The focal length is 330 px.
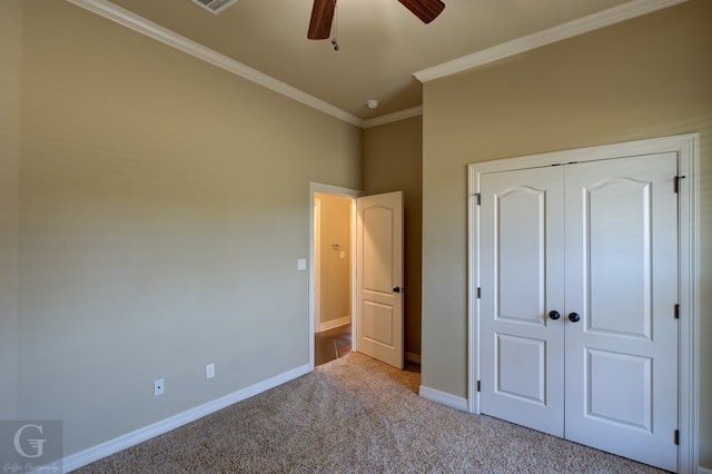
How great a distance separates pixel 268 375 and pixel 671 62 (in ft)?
13.0

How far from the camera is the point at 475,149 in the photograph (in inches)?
110

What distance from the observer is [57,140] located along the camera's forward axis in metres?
2.03

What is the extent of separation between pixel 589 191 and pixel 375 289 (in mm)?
2415

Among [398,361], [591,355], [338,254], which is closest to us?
[591,355]

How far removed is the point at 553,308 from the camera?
2443 mm

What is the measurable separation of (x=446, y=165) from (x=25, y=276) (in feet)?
10.0

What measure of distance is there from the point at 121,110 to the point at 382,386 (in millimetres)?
3210

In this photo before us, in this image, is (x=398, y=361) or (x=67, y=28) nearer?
(x=67, y=28)

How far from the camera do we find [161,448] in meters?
2.28

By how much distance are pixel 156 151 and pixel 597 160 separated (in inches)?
126

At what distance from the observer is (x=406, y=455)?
2.23 metres

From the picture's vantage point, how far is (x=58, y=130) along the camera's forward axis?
2.03 meters

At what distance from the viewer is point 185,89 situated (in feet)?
8.65

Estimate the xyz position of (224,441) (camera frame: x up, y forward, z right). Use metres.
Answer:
(-1.49, 2.38, -0.96)

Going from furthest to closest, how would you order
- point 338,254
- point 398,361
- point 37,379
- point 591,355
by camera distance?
point 338,254 > point 398,361 > point 591,355 > point 37,379

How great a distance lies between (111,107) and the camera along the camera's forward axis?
7.35 feet

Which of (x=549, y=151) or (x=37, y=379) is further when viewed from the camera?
(x=549, y=151)

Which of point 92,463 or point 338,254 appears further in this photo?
point 338,254

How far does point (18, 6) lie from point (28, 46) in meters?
0.21

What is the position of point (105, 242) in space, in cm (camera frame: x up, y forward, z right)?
(-3, 220, -169)

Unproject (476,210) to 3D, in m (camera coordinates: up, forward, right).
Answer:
(0.22, 2.74, 1.01)

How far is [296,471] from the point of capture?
6.83 ft
